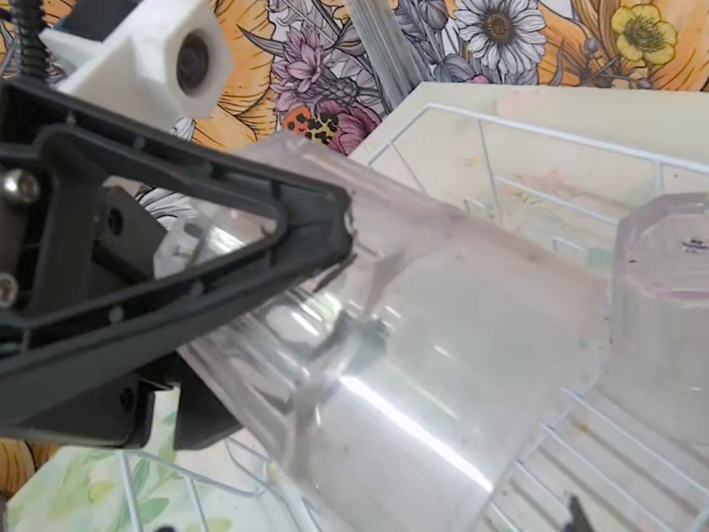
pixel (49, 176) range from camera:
4.3 inches.
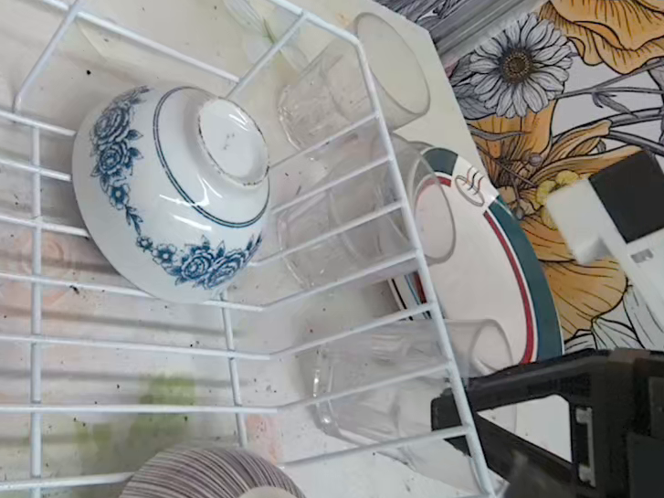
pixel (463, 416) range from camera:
11.6 inches.
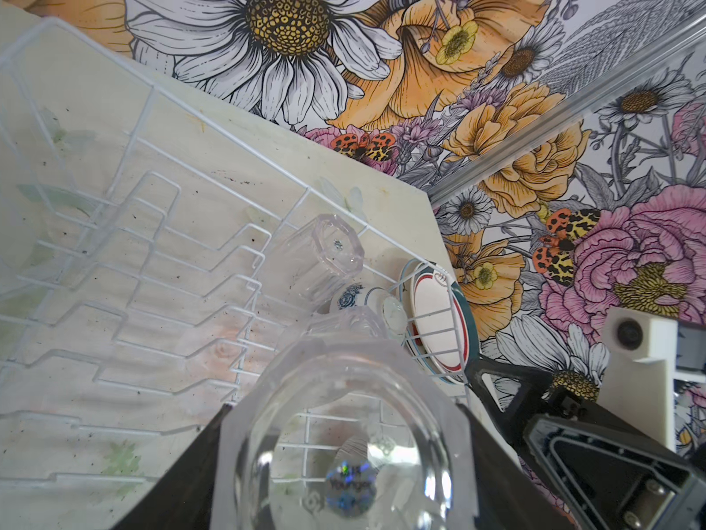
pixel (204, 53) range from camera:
14.5 inches.
